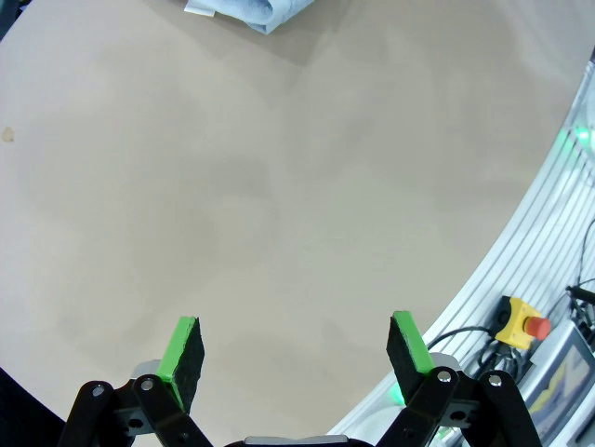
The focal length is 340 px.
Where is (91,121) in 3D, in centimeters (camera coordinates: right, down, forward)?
(-19.4, -10.1, 26.7)

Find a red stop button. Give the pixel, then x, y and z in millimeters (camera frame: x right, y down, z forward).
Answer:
[526, 324], at (397, 165, 474)

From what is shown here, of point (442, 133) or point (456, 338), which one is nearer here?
point (442, 133)

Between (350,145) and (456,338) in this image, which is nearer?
(350,145)

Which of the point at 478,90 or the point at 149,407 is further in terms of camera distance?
the point at 478,90

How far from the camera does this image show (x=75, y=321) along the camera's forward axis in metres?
0.291

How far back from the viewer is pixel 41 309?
0.282 metres

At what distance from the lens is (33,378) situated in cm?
28.8

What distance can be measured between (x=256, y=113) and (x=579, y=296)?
0.662m

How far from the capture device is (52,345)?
289 millimetres

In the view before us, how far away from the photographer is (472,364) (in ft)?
1.785

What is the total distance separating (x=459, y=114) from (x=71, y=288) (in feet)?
1.471

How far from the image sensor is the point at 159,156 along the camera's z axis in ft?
0.933

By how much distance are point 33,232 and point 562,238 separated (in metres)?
0.867

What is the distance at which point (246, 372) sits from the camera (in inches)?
12.92

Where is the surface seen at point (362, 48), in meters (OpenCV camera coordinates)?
(0.064, -0.178, 0.298)

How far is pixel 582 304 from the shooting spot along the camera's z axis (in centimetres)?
55.7

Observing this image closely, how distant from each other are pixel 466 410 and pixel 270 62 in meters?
0.301
